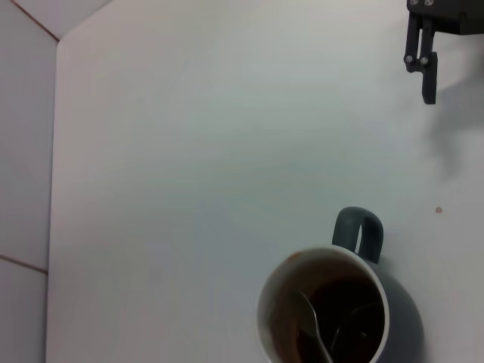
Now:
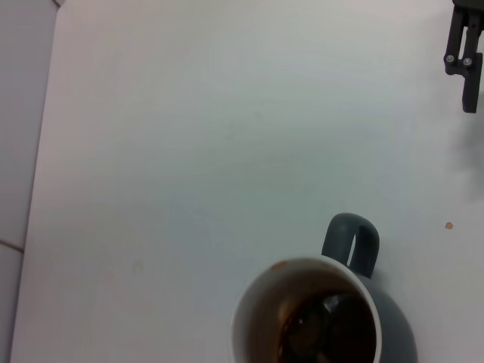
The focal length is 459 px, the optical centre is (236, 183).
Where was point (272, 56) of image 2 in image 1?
[267, 70]
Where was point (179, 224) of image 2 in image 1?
[194, 232]
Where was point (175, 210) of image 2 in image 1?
[189, 220]
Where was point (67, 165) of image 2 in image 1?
[82, 188]
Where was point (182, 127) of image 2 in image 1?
[188, 143]
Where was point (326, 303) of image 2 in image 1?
[338, 291]
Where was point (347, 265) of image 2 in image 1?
[355, 252]
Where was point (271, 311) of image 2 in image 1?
[290, 301]
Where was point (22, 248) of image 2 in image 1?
[45, 270]
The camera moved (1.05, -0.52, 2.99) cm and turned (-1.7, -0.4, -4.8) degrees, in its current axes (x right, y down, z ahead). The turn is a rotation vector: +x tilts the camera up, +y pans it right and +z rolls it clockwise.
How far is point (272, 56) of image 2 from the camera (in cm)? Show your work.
Match in image 1: (267, 70)
Lens distortion: small
Without the rotation = (267, 70) rotated by (1.7, 0.4, 4.8) degrees = (280, 59)
Parallax in x = 280 - 272 = 8 px, too small to triangulate
Estimated depth ~ 43.5 cm
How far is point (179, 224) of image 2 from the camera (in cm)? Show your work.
Match in image 1: (194, 232)
Lens distortion: small
Without the rotation = (194, 232) rotated by (1.7, 0.4, 4.8) degrees = (194, 215)
Parallax in x = 194 - 179 = 15 px
Pixels from centre = 194 - 236 = -42 px
Depth = (focal length * move right - pixels from centre * move ahead) / parallax = (459 * 1.05 - (-42) * 2.99) / 15 = (481.95 - (-125.58)) / 15 = 607.53 / 15 = 40.5 cm
